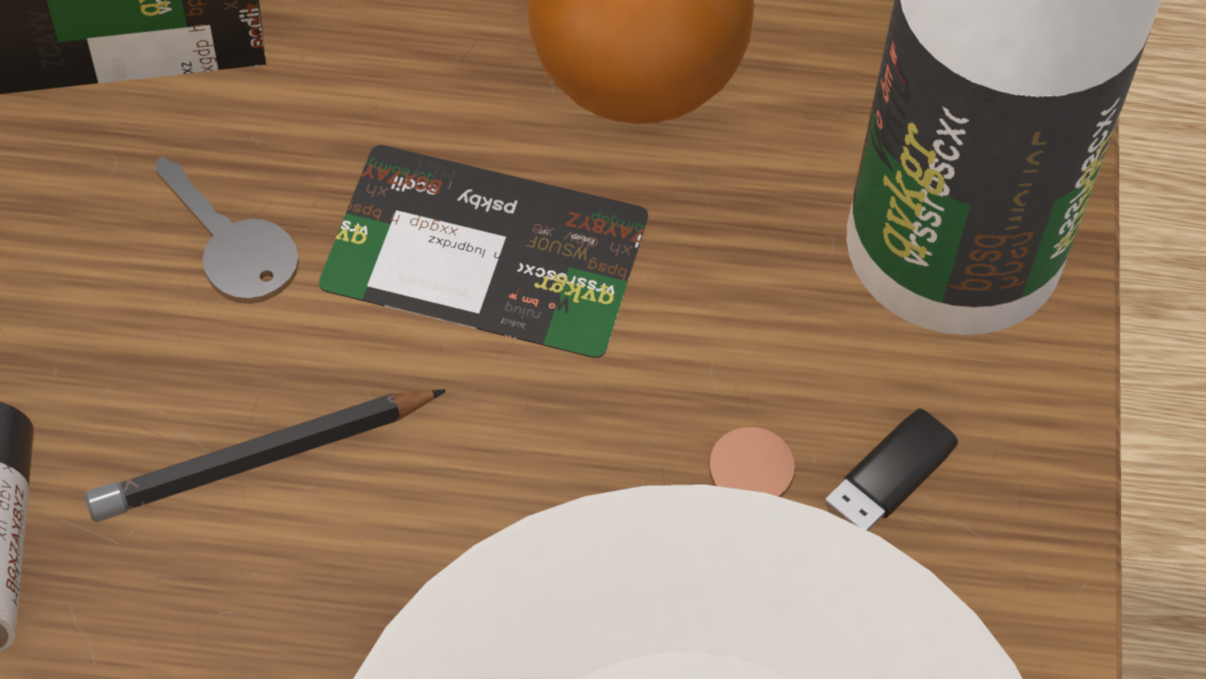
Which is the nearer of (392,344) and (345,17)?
(392,344)

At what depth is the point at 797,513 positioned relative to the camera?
60.2 cm

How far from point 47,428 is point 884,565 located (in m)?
0.233

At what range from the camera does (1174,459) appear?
1562 millimetres

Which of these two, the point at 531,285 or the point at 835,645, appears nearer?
the point at 835,645

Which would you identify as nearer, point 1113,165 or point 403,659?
point 403,659

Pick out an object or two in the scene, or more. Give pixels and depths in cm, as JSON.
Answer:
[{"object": "coin", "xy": [752, 461], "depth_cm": 63.2}, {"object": "plug", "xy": [892, 471], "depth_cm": 62.5}]

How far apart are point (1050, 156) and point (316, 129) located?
22.7 cm

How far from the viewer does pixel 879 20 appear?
71.8 cm

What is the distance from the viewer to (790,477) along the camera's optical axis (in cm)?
63.0

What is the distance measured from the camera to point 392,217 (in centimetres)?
67.3

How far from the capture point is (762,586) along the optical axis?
0.601m

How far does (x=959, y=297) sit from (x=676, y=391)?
0.274 ft

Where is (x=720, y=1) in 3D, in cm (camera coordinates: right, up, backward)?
(3.3, 9.6, -65.0)

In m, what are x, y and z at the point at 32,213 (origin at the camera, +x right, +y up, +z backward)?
(-0.167, 0.037, -0.671)

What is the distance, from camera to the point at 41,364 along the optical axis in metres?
0.644

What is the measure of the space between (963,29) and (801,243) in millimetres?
133

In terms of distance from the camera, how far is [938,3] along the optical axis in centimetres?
55.4
